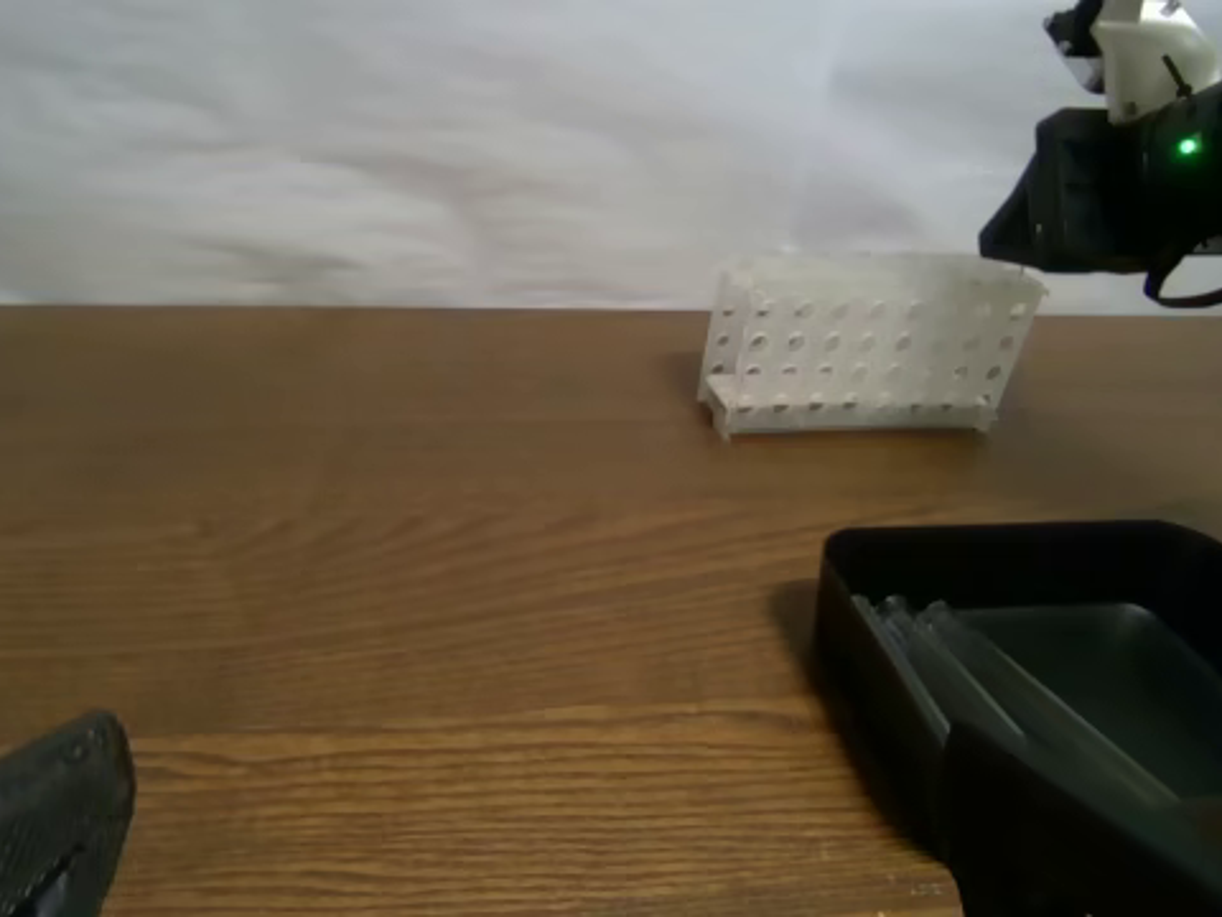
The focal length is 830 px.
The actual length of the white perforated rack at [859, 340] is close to 18.0 cm.
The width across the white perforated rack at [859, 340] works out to 9.9 cm.
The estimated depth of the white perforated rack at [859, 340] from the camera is 45.7 cm.
